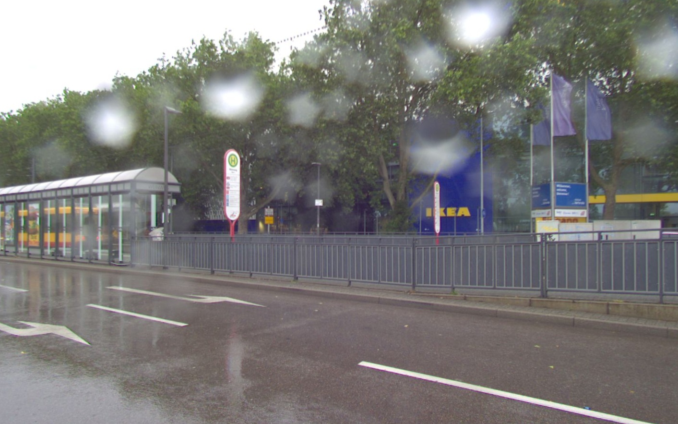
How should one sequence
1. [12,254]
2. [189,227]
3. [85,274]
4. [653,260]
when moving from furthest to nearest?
[189,227]
[12,254]
[85,274]
[653,260]

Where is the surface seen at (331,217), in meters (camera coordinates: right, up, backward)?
(-1.08, -0.68, -60.46)

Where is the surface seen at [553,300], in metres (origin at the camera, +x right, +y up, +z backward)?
(3.08, -1.24, -7.22)

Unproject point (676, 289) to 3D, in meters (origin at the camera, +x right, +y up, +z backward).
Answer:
(4.33, -0.97, -6.54)

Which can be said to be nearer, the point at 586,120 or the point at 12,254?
the point at 12,254

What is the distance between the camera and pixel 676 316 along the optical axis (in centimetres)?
643

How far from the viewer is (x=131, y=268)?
46.9 feet

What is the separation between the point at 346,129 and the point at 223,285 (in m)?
22.5

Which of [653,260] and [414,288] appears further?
[414,288]

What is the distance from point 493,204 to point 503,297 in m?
52.5

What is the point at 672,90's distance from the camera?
94.2ft

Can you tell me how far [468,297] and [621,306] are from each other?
2115 millimetres

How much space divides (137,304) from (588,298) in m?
12.1

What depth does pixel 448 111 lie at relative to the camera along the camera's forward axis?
93.9 feet

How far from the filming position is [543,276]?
7.44 metres

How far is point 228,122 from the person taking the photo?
37916 millimetres

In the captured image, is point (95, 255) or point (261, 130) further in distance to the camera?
point (261, 130)

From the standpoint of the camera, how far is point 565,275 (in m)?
7.32

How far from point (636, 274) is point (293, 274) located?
6.11m

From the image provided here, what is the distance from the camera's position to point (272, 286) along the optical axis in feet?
32.5

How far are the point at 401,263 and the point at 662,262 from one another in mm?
3832

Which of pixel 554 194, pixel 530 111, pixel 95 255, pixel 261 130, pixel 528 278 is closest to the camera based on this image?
pixel 528 278

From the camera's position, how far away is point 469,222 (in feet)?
195
